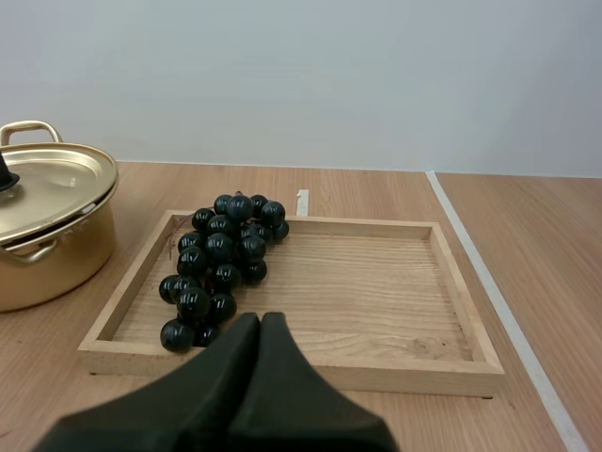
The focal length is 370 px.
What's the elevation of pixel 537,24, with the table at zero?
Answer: Pixel 537,24 is 17.4 centimetres above the table.
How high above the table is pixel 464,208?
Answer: Measured up from the table, pixel 464,208 is at 0.0 centimetres.
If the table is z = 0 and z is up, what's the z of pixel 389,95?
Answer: Relative to the table, the height of pixel 389,95 is 9.7 centimetres.
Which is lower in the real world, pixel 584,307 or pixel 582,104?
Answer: The one that's lower is pixel 584,307.
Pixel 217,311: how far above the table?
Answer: Measured up from the table, pixel 217,311 is at 3.6 centimetres.
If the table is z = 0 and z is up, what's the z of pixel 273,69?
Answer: Relative to the table, the height of pixel 273,69 is 12.2 centimetres.
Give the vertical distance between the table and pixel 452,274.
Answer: Relative to the table, the height of pixel 452,274 is 2.3 centimetres.
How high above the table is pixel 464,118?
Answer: Measured up from the table, pixel 464,118 is at 7.3 centimetres.
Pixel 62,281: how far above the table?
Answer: Pixel 62,281 is 1.8 centimetres above the table.
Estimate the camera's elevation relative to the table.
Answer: The lens's height over the table is 21.9 centimetres.
